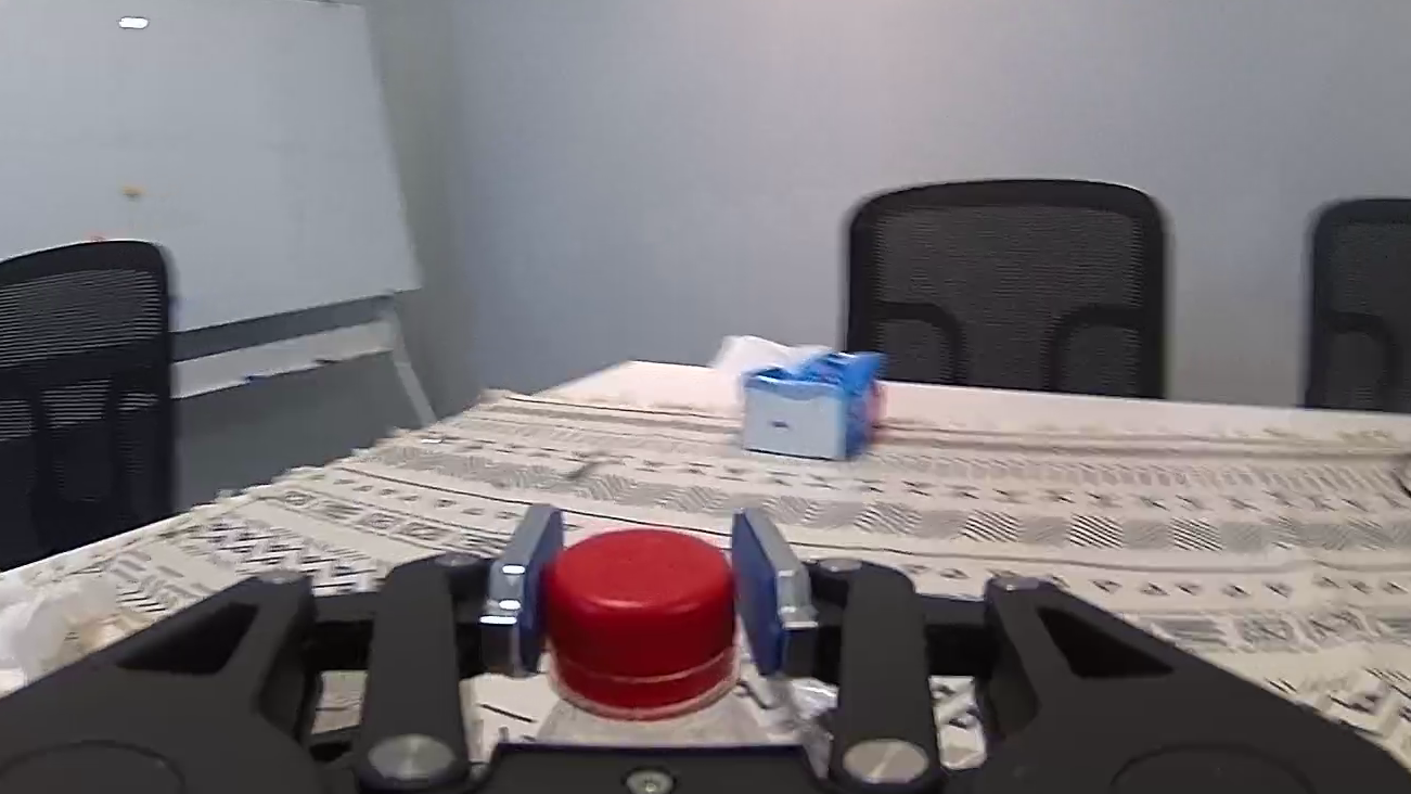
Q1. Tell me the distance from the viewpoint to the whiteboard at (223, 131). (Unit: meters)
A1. ~1.845 meters

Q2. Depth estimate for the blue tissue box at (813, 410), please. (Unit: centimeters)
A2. ~72.3 centimeters

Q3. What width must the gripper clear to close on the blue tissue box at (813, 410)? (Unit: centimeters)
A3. ~9.1 centimeters

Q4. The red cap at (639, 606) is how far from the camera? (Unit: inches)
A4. ~4.2 inches

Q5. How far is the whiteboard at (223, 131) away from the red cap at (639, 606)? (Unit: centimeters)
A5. ~212.0 centimeters

